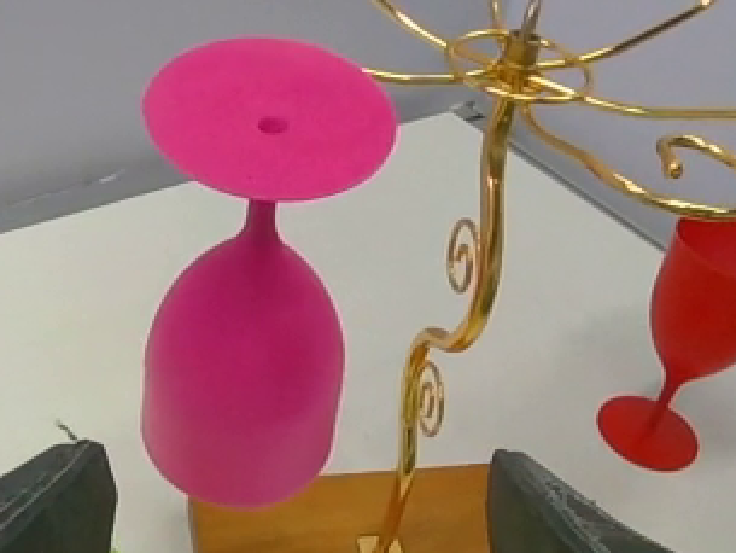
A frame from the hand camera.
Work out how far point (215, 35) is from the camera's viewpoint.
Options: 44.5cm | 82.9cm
82.9cm
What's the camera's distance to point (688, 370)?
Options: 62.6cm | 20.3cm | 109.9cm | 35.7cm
62.6cm
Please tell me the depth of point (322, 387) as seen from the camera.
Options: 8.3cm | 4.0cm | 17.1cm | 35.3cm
35.3cm
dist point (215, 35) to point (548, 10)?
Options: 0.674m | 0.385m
0.385m
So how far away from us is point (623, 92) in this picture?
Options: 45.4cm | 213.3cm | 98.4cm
98.4cm
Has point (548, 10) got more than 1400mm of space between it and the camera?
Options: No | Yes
No
